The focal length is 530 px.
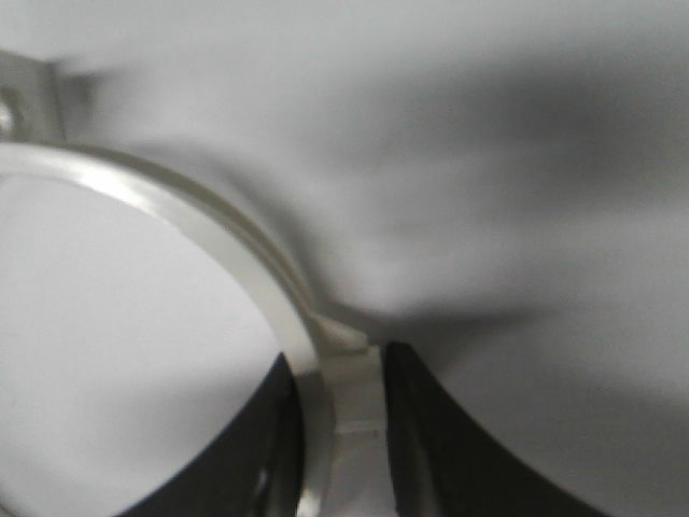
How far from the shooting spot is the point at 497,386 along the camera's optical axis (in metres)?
0.120

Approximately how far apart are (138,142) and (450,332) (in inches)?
3.30

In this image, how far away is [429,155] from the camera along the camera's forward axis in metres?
0.115

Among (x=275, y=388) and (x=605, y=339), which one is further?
(x=605, y=339)

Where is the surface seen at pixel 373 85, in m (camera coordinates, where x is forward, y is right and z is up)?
(0.115, 0.007, 0.035)

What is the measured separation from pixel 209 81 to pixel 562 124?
77mm

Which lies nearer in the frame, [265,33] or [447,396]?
[447,396]

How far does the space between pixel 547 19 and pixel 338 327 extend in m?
0.075

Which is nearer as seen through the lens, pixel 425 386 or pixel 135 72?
pixel 425 386

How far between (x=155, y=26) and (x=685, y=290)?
127mm

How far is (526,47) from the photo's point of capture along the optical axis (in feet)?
0.360

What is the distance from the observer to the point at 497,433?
0.400 feet

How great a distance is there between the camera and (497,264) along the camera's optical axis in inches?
4.58

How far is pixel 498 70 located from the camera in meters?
0.111

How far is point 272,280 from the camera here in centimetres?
9.8

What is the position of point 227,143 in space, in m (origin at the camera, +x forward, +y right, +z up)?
(0.121, -0.026, 0.023)

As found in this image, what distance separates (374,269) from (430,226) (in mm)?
16

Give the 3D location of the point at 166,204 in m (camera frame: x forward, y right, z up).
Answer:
(0.098, -0.032, 0.008)

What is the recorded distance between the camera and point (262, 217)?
0.400 ft

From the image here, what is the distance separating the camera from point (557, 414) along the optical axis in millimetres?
119

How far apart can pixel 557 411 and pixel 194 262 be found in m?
0.090
